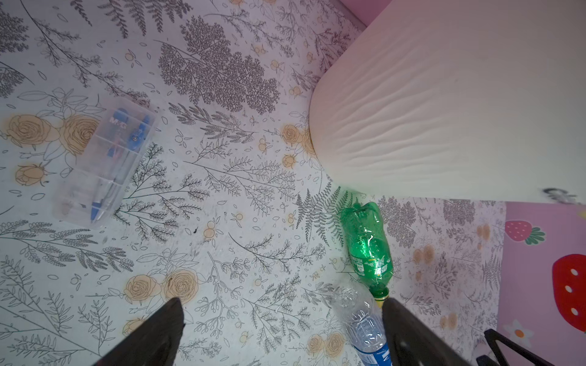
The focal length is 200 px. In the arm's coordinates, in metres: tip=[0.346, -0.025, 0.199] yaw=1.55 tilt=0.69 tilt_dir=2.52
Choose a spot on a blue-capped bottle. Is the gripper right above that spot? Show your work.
Blue-capped bottle: pixel (357, 309)
Where the gripper would land: (219, 247)
Gap right in the image ≈ 0.192 m
Gap up in the image ≈ -0.092 m
Image right, in the arm's axes = (cos(yaw), sin(yaw)) = (cos(1.55), sin(1.55)) = (0.021, 1.000)
Image up, in the arm's axes = (-sin(yaw), cos(yaw)) = (-1.000, 0.021)
Move = gap right × image right + gap up × image up = 0.192 × (0.021, 1.000) + (-0.092) × (-1.000, 0.021) = (0.096, 0.190) m
New position = tip + move = (0.346, -0.025) + (0.096, 0.190) = (0.442, 0.165) m
Length of the move = √(0.096² + 0.190²) = 0.213 m
Lined up (within 0.02 m)? 0.213 ≥ 0.02, so no
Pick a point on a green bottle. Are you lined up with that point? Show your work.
Green bottle: pixel (361, 219)
Where the gripper would land: (219, 247)
Gap right in the image ≈ 0.199 m
Gap up in the image ≈ 0.031 m
Image right, in the arm's axes = (cos(yaw), sin(yaw)) = (cos(1.55), sin(1.55)) = (0.021, 1.000)
Image up, in the arm's axes = (-sin(yaw), cos(yaw)) = (-1.000, 0.021)
Move = gap right × image right + gap up × image up = 0.199 × (0.021, 1.000) + 0.031 × (-1.000, 0.021) = (-0.027, 0.200) m
New position = tip + move = (0.346, -0.025) + (-0.027, 0.200) = (0.319, 0.175) m
Length of the move = √((-0.027)² + 0.200²) = 0.202 m
Lined up (within 0.02 m)? 0.202 ≥ 0.02, so no
